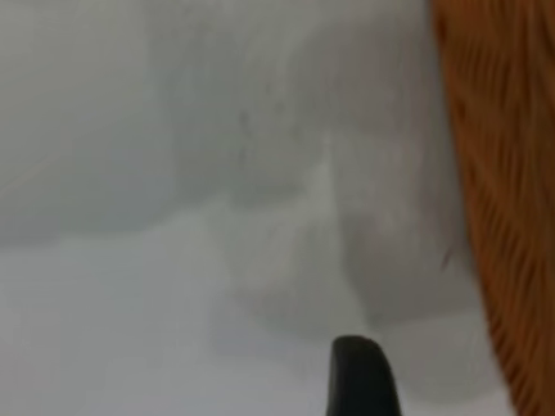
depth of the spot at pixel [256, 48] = 21.4 cm
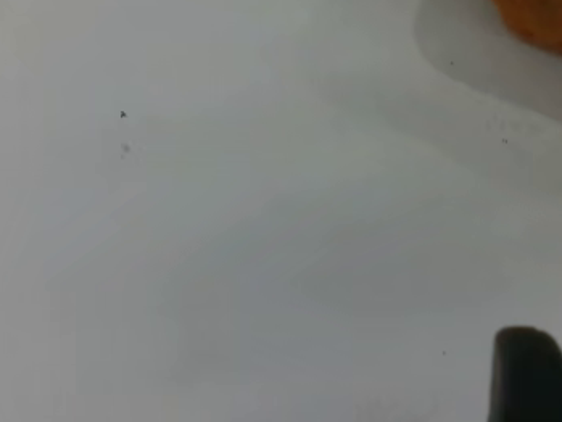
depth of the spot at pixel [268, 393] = 44.8 cm
